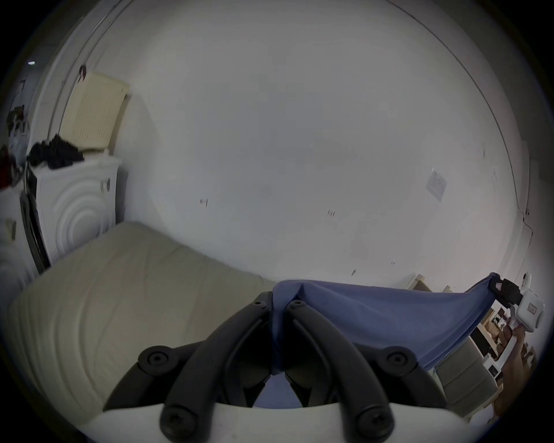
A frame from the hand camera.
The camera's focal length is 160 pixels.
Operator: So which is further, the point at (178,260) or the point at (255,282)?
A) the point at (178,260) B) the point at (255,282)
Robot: B
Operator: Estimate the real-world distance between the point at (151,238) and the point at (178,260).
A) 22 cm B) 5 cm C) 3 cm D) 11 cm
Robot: A
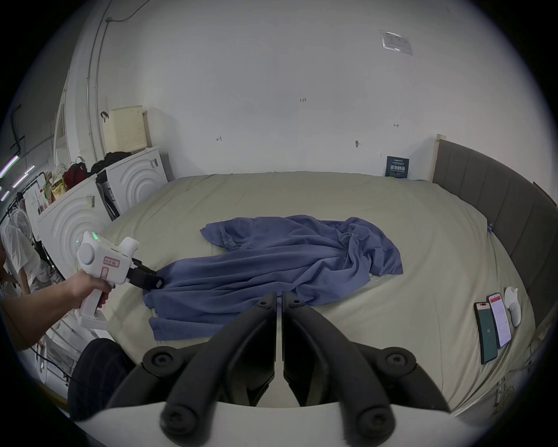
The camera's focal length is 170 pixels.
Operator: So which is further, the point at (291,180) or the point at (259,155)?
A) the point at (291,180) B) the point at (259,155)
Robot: B
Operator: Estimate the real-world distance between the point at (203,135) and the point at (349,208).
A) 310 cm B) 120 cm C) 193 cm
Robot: B
